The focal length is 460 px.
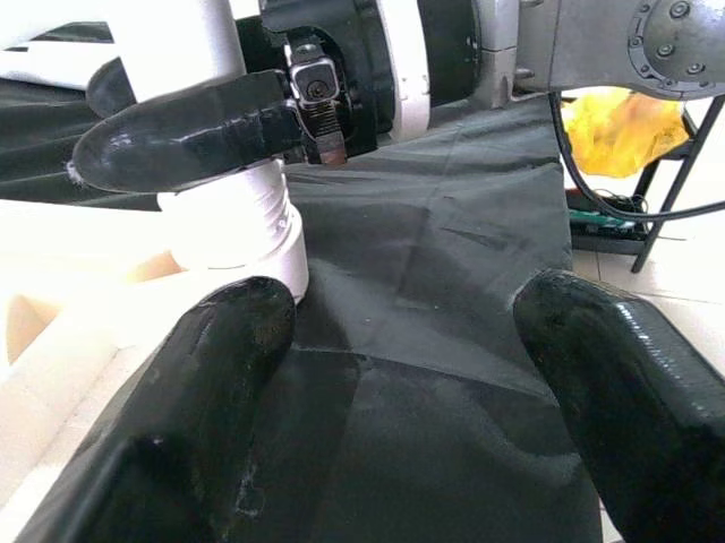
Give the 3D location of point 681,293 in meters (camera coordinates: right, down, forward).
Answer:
(0.630, 0.046, 0.906)

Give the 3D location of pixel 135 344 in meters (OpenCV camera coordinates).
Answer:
(-0.110, 0.035, 0.216)

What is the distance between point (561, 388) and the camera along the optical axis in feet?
0.275

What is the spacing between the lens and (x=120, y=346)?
0.215 m

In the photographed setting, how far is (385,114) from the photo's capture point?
0.449ft

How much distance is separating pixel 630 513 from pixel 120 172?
140mm

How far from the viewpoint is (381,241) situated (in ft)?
0.891

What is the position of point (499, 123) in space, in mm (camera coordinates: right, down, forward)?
(104, -116, 359)

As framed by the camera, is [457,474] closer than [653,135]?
Yes

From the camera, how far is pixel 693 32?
0.131 metres

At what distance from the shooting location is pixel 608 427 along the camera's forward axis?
0.069 m

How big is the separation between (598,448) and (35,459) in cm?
20.7

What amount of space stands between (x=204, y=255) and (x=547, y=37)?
0.152 meters

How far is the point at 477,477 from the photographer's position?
6.59 inches

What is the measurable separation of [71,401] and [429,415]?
0.501ft

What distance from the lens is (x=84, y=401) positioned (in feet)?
0.651

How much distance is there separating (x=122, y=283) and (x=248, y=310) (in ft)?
0.473

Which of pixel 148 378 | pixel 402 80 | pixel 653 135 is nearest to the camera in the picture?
pixel 148 378

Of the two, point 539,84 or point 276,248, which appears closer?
point 539,84

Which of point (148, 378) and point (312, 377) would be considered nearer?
point (148, 378)

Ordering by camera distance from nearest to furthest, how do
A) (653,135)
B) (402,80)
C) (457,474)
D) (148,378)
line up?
(148,378), (402,80), (457,474), (653,135)

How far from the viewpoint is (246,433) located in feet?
0.240

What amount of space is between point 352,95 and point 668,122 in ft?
2.654
